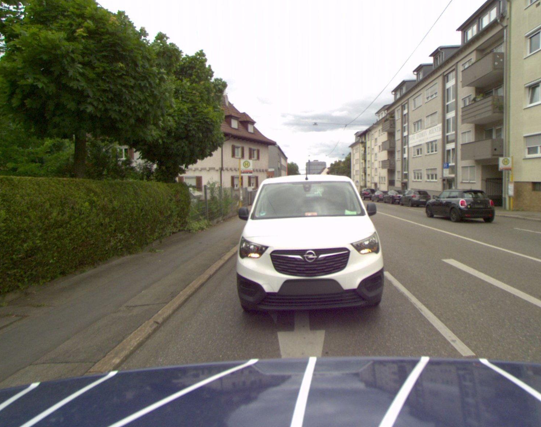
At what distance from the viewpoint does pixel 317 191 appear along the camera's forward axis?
16.4 ft

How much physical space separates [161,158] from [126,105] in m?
4.02

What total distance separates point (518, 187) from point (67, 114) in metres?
22.1

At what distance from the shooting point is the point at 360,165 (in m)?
73.2

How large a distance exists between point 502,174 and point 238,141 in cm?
2241

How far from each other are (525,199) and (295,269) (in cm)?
2040

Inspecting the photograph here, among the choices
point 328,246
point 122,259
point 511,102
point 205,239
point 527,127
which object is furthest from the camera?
point 511,102

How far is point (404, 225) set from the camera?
1342 centimetres

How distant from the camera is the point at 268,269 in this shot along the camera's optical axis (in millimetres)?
3606

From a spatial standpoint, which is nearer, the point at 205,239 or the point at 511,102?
the point at 205,239

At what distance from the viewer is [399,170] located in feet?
140

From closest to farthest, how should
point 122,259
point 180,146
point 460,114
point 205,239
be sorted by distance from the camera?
point 122,259 < point 180,146 < point 205,239 < point 460,114

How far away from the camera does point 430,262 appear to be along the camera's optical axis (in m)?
6.80

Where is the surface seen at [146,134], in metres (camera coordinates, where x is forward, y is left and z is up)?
(6.85, 2.38, 1.58)

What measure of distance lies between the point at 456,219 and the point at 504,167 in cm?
855

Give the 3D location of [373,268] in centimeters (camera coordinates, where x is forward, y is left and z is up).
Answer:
(365, -118, -62)

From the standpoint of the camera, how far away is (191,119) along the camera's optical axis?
968 centimetres

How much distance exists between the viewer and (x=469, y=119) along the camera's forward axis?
71.6 feet

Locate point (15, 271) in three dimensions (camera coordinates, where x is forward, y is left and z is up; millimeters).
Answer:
(4794, 3188, -714)

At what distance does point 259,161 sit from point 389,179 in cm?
2284

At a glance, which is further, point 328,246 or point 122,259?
point 122,259

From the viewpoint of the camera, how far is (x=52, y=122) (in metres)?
5.61

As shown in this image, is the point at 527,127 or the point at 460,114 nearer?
the point at 527,127
